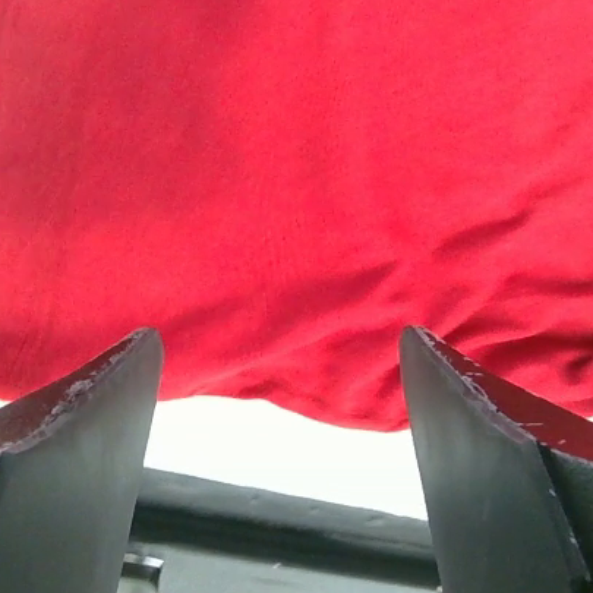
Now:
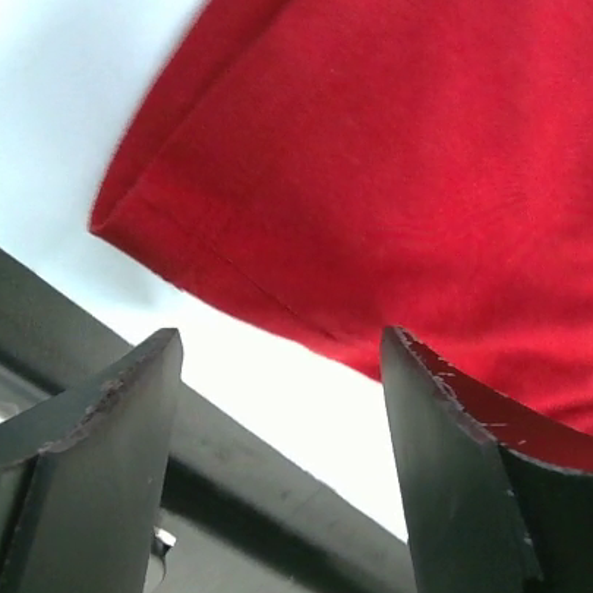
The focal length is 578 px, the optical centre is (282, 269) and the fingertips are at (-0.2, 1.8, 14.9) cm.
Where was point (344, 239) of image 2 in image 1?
[134, 319]
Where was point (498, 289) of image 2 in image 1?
[280, 298]
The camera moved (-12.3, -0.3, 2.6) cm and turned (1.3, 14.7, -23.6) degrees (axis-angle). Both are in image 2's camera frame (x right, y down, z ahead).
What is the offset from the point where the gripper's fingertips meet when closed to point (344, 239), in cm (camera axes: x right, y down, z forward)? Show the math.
Match in image 1: (134, 319)
Lens distortion: small
With the camera's turn undone = (134, 319) rotated by (-1.3, -14.7, 23.6) degrees = (-47, 235)
Disparity in x = -47 - 344 = -391 px
Pixels from centre = -47 - 282 = -329 px
Depth = (focal length * move right - pixels from centre * move ahead) / disparity = (578 * (-12.3) - (-329) * 2.6) / (-391) = (-7109.4 - (-855.4)) / (-391) = -6254 / (-391) = 16.0 cm
Right of the camera = (x - centre x) * depth / focal length = (344 - 282) * 16.0 / 578 = 1.7 cm
Down from the camera = (y - centre y) * depth / focal length = (239 - 269) * 16.0 / 578 = -0.8 cm
Offset = (right, down, depth) - fingertips = (1.7, -0.8, 16.0) - (-0.2, 1.8, 14.9) = (1.9, -2.6, 1.1) cm
Between the fingers? no
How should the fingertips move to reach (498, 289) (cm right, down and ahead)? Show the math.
Match in image 1: (280, 298)
Lens distortion: small
With the camera's turn undone = (280, 298) rotated by (-1.3, -14.7, 23.6) degrees = (118, 278)
Disparity in x = 118 - 498 = -380 px
Pixels from centre = 118 - 282 = -164 px
Depth = (focal length * move right - pixels from centre * move ahead) / disparity = (578 * (-12.3) - (-164) * 2.6) / (-380) = (-7109.4 - (-426.4)) / (-380) = -6683 / (-380) = 17.6 cm
Right of the camera = (x - centre x) * depth / focal length = (498 - 282) * 17.6 / 578 = 6.6 cm
Down from the camera = (y - centre y) * depth / focal length = (289 - 269) * 17.6 / 578 = 0.6 cm
Offset = (right, down, depth) - fingertips = (6.6, 0.6, 17.6) - (-0.2, 1.8, 14.9) = (6.8, -1.2, 2.7) cm
Between the fingers? no
